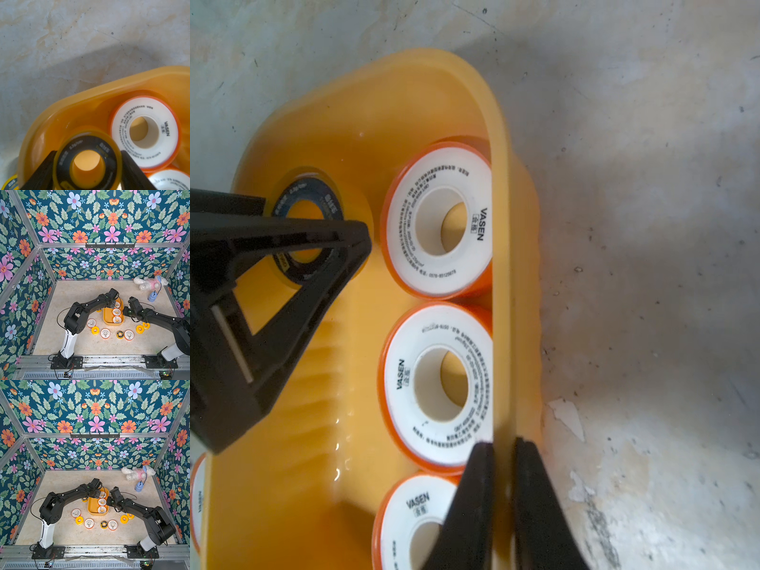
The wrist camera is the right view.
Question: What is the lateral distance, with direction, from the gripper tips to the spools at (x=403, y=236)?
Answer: 0.042 m to the left

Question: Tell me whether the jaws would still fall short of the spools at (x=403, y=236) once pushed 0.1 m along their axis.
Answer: No

